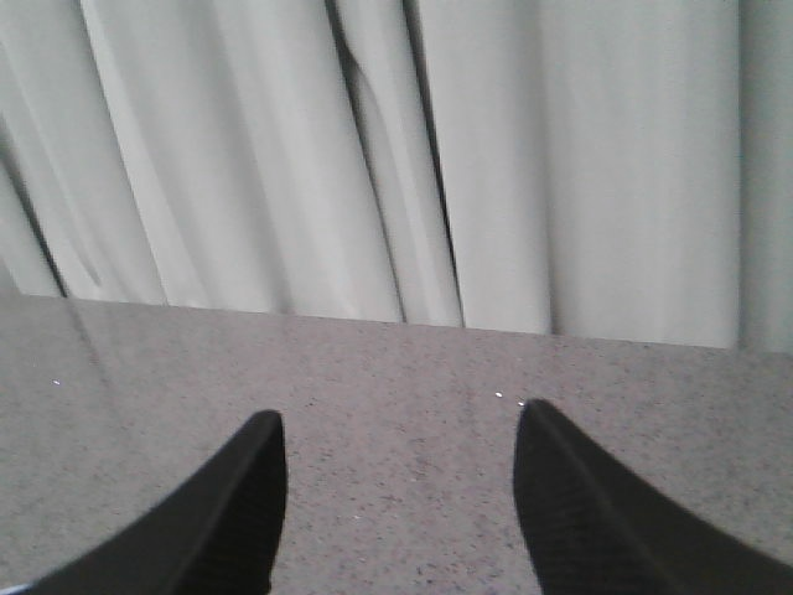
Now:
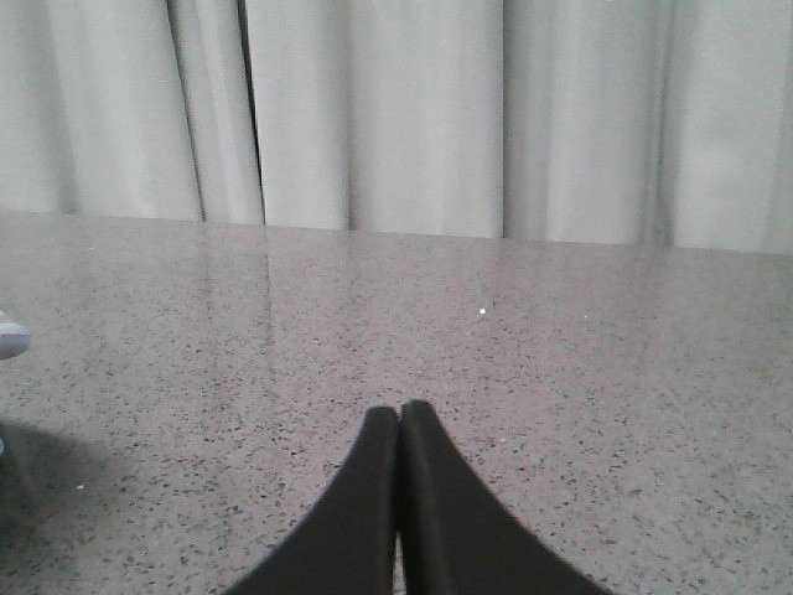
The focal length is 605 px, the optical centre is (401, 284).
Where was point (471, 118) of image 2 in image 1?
[697, 214]
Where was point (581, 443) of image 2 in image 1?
out of view
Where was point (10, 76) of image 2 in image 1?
[218, 200]
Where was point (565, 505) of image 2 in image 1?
out of view
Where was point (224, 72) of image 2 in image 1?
[413, 186]
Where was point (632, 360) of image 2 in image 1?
out of view
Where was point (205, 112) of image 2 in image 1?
[396, 219]
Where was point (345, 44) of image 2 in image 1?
[537, 141]
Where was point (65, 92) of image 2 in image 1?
[266, 207]
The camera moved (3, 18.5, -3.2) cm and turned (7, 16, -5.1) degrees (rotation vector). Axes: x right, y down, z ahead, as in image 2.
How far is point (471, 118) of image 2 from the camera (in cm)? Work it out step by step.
Same point in image 1: (697, 214)
Lens distortion: small
Corrected for the turn = (697, 214) rotated by (-7, -16, 5.1) degrees = (509, 308)
Shift in y = 308 - 118 = 190 px
Pixels from centre = 308 - 284 = 24 px
Depth = (focal length * move down - pixels from centre * move ahead) / shift = (605 * 18.5 - 24 * (-3.2)) / 190 = (11192.5 - (-76.8)) / 190 = 11269.3 / 190 = 59.3 cm
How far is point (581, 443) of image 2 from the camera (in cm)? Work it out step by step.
Same point in image 1: out of view, so can't triangulate
Estimated depth: about 28.8 cm
